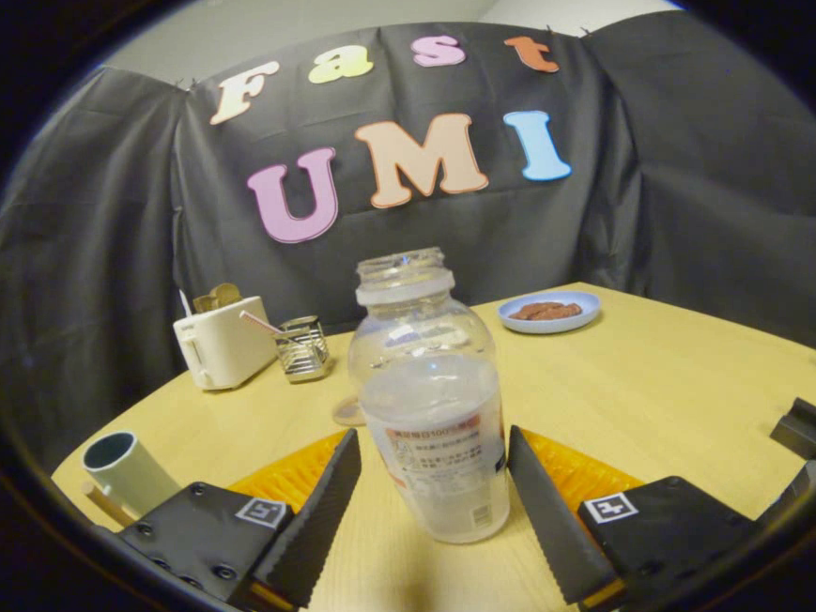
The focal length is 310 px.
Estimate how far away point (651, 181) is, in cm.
76.5
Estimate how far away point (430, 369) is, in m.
0.11
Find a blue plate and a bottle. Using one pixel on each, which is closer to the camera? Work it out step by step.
Blue plate: at (560, 296), depth ≈ 61.7 cm
Bottle: at (422, 347), depth ≈ 11.3 cm
Depths: 11.3 < 61.7
Answer: bottle
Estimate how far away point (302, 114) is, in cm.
72.1
